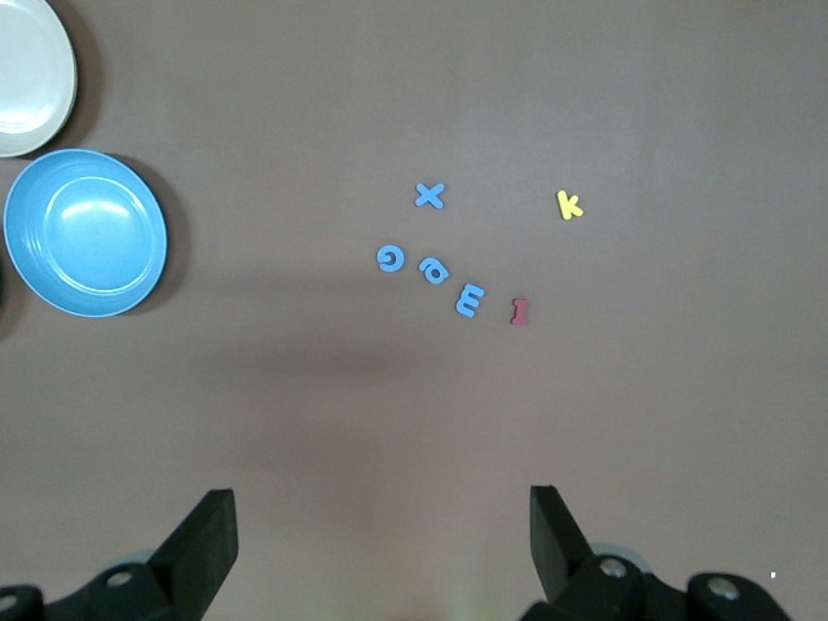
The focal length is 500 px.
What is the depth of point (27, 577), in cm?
71.3
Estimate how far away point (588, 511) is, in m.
0.65
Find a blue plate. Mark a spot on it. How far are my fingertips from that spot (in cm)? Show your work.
Where the fingertips would meet: at (383, 494), depth ≈ 16.4 cm
Blue plate: at (84, 227), depth ≈ 60.6 cm
Forward = object depth - fingertip depth = 60.6 - 16.4 = 44.2 cm
Right of the fingertips ≈ -39.5 cm
Down from the fingertips ≈ -16.5 cm
Total distance = √(forward² + right² + down²) = √(44.2² + (-39.5)² + (-16.5)²) = 61.5 cm
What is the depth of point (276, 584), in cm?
69.5
